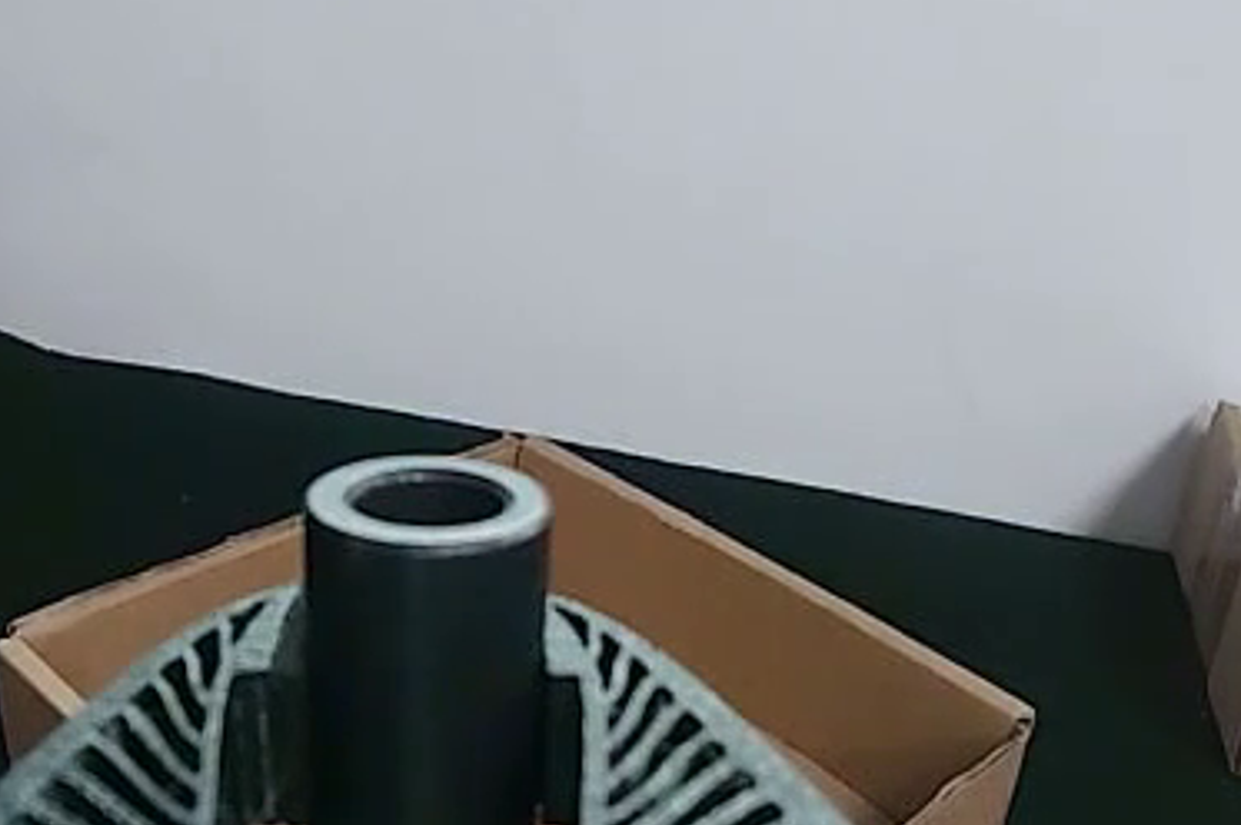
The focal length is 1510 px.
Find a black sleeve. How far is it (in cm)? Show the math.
Pixel: (427, 703)
Endpoints: (307, 715), (540, 715)
Apparent size = 540 - 307 = 233 px
Real size ~ 1.8 cm
Depth = focal length * real size / apparent size = 1510 * 1.8 / 233 = 11.7 cm
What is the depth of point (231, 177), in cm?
50.3
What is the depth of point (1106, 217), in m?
0.428
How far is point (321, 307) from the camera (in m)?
0.514
